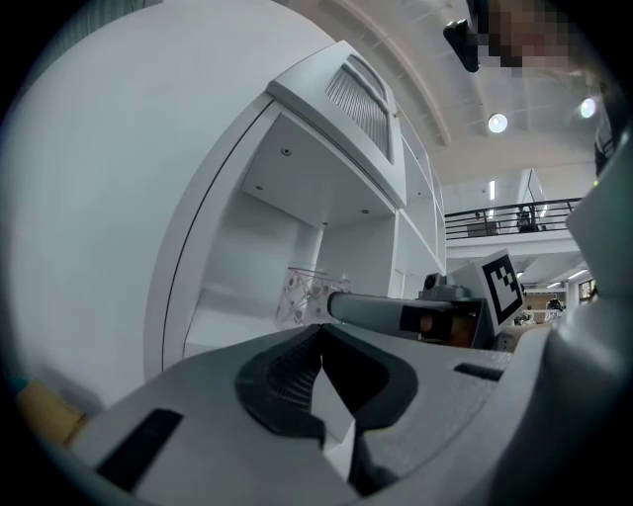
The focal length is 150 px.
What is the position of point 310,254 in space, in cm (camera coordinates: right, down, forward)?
(-2.2, 0.7, 43.4)

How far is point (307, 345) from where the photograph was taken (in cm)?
8.4

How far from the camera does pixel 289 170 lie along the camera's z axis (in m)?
0.222

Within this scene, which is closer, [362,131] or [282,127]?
[282,127]

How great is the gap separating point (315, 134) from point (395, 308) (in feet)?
0.678

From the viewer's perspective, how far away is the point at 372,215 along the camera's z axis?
301mm

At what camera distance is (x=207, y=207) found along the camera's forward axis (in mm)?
92

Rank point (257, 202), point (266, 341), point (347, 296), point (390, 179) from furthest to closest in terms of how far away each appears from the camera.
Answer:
point (257, 202) > point (390, 179) > point (347, 296) > point (266, 341)

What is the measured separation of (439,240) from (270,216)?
0.914 meters

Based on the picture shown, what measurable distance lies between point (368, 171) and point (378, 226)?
0.122m

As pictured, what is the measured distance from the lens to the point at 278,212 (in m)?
0.378

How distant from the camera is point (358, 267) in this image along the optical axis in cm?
30.6

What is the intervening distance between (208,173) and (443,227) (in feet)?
3.471

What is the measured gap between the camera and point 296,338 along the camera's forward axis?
8.4 centimetres

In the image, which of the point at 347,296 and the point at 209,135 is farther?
the point at 209,135

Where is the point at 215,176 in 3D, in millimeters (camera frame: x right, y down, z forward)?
(-79, -58, 94)

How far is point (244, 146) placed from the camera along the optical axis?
0.108 meters

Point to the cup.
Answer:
[309, 295]
